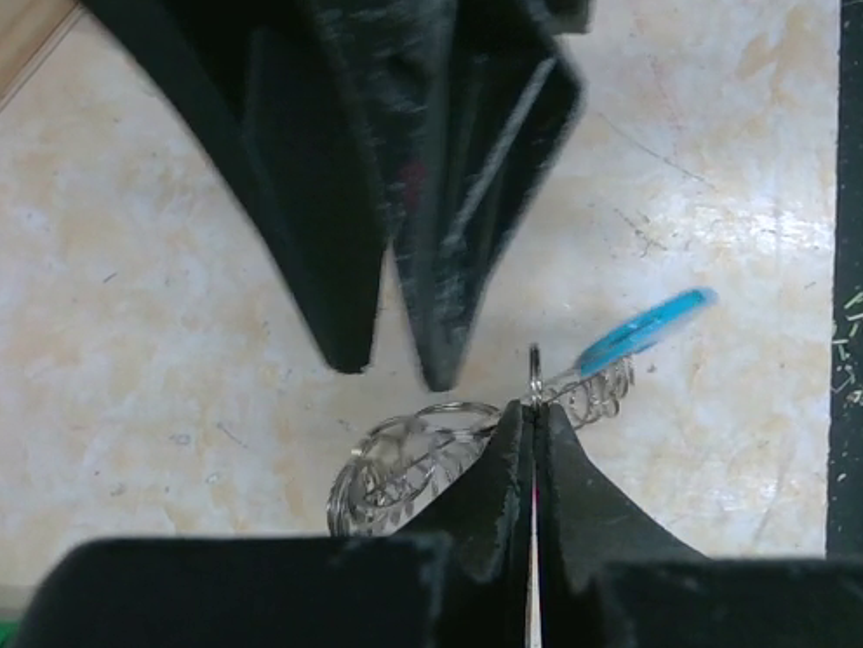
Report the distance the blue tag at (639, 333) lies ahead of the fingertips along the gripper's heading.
13.0cm or so.
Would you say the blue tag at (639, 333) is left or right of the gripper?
It's right for the blue tag at (639, 333).
